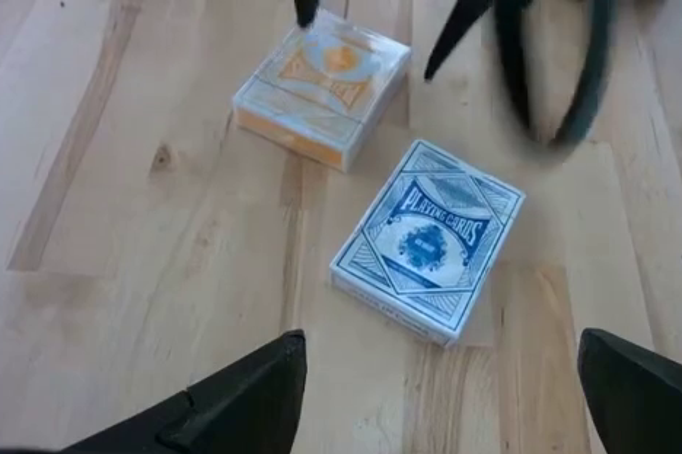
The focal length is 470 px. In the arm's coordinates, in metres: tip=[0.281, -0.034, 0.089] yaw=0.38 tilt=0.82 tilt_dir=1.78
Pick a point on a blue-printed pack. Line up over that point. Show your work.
Blue-printed pack: at (417, 255)
Spot straight below the gripper: (383, 417)
Offset right in the picture ≈ 0.012 m
Offset up in the picture ≈ 0.071 m
Picture right, in the arm's axes = (cos(yaw), sin(yaw)) = (cos(0.38), sin(0.38)) = (0.929, 0.371)
Picture up, in the arm's axes = (-sin(yaw), cos(yaw)) = (-0.371, 0.929)
Move = offset right · picture right + offset up · picture up = 0.012 · (0.929, 0.371) + 0.071 · (-0.371, 0.929) = (-0.015, 0.070) m
Target = tip + move = (0.281, -0.034) + (-0.015, 0.070) = (0.266, 0.036) m
Distance to move = √((-0.015)² + 0.070²) = 0.072 m
Lined up to begin with (within 0.02 m)? 0.072 ≥ 0.02, so no
